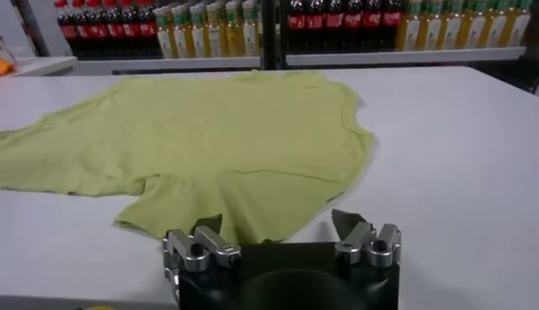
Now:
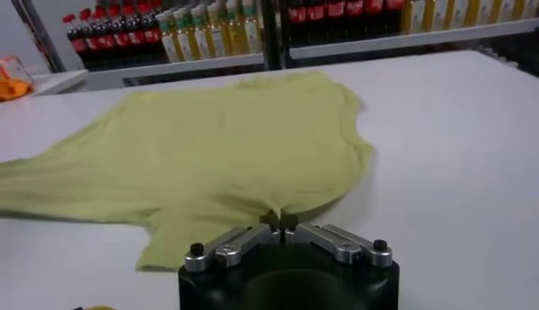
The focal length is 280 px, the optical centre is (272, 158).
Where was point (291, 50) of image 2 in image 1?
[288, 56]
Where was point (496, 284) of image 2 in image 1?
[510, 280]
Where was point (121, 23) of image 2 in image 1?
[116, 13]
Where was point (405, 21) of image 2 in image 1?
[400, 38]
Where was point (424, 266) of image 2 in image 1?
[435, 259]
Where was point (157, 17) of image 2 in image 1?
[154, 11]
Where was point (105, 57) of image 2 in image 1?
[96, 47]
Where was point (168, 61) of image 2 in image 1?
[162, 56]
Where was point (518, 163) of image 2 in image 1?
[520, 167]
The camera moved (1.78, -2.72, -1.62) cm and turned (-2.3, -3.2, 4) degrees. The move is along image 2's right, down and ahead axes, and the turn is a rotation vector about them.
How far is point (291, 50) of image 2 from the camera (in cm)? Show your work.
Same point in image 1: (288, 56)
Lens distortion: small
Without the rotation = (288, 56) rotated by (2.3, 3.2, -4) degrees = (296, 41)
Parallax in y = 41 − 50 = -9 px, too small to triangulate
Depth ≈ 108.8 cm
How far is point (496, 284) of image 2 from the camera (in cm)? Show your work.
Same point in image 1: (510, 280)
Lens distortion: small
Without the rotation = (510, 280) rotated by (2.3, 3.2, -4) degrees = (542, 255)
Parallax in x = 542 − 496 = 46 px
Pixels from centre = 542 − 272 = 270 px
Depth = (focal length × move right − pixels from centre × move ahead) ÷ parallax = (280 × 1.78 − 270 × (-1.62)) ÷ 46 = (498.4 − (-437.4)) ÷ 46 = 935.8 ÷ 46 = 20.3 cm
